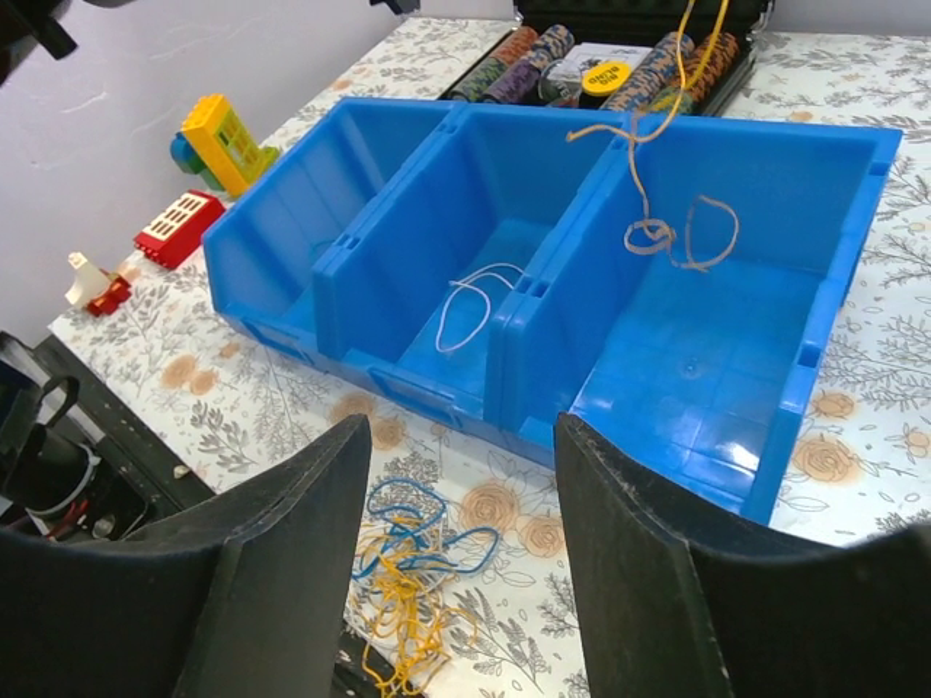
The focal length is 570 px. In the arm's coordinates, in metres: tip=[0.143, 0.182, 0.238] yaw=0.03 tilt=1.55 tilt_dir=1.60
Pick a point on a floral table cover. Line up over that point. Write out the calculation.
Floral table cover: pixel (234, 407)
Going straight down, the gripper lands at: (585, 631)
Gap right in the picture ≈ -0.283 m
Gap up in the picture ≈ 0.202 m
Picture right, in the arm's axes = (cos(yaw), sin(yaw)) = (cos(0.03), sin(0.03)) = (1.000, 0.030)
Picture up, in the arm's axes = (-sin(yaw), cos(yaw)) = (-0.030, 1.000)
Move = gap right × picture right + gap up × picture up = -0.283 × (1.000, 0.030) + 0.202 × (-0.030, 1.000) = (-0.289, 0.194) m
Goal = tip + move = (0.143, 0.182) + (-0.289, 0.194) = (-0.146, 0.376) m
Length of the move = √((-0.289)² + 0.194²) = 0.348 m
Lined up to begin with (within 0.02 m)? 0.348 ≥ 0.02, so no
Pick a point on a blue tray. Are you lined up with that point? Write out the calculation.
Blue tray: pixel (690, 367)
Going straight down, the gripper lands at: (585, 631)
Gap right in the picture ≈ 0.093 m
Gap up in the picture ≈ 0.162 m
Picture right, in the arm's axes = (cos(yaw), sin(yaw)) = (cos(0.03), sin(0.03)) = (1.000, 0.030)
Picture up, in the arm's axes = (-sin(yaw), cos(yaw)) = (-0.030, 1.000)
Move = gap right × picture right + gap up × picture up = 0.093 × (1.000, 0.030) + 0.162 × (-0.030, 1.000) = (0.088, 0.165) m
Goal = tip + move = (0.143, 0.182) + (0.088, 0.165) = (0.231, 0.347) m
Length of the move = √(0.088² + 0.165²) = 0.187 m
Lined up (within 0.02 m)? 0.187 ≥ 0.02, so no
